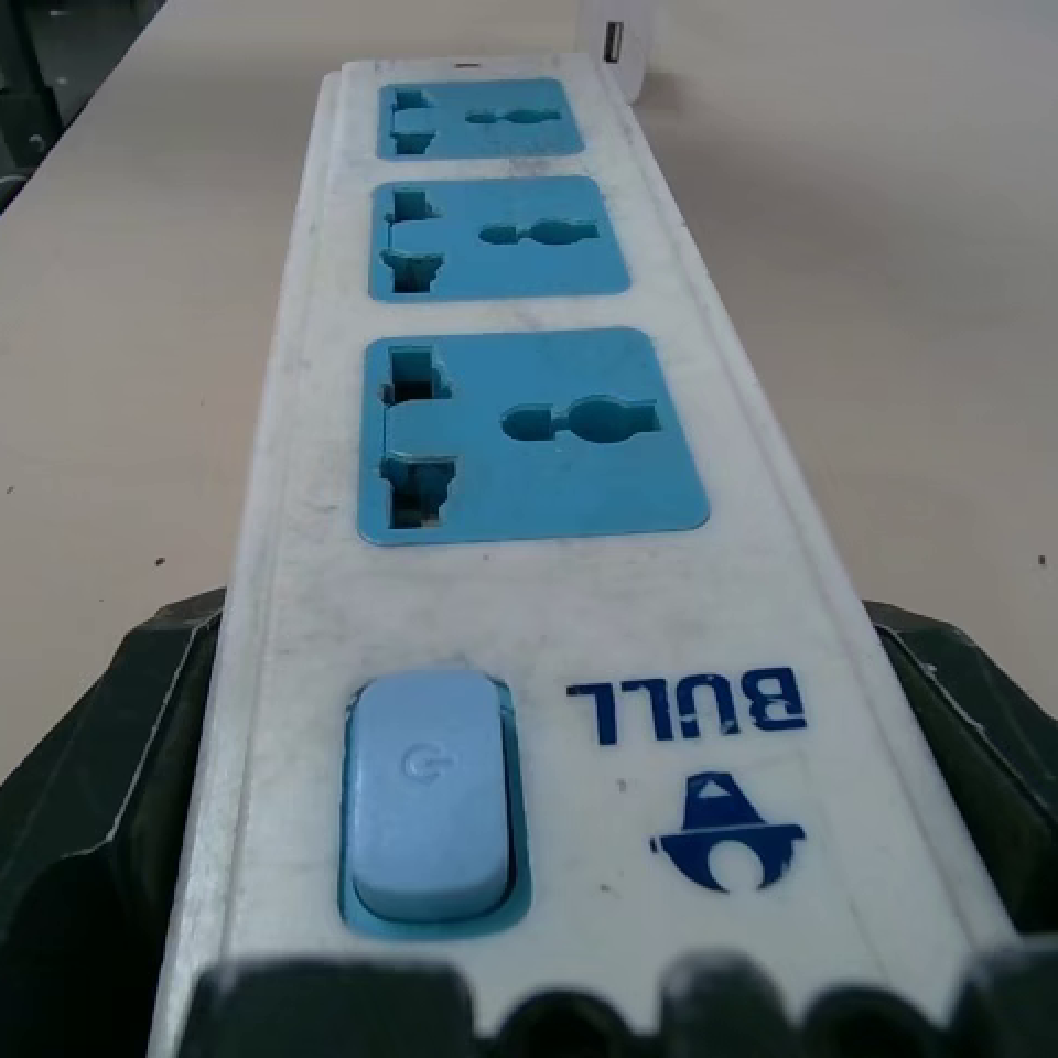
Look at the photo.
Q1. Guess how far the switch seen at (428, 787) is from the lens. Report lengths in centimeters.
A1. 6.1cm

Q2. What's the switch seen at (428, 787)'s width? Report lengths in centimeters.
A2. 1.1cm

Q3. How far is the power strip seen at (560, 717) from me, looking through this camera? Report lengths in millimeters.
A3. 66mm

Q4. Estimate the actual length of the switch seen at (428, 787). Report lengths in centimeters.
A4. 1.7cm

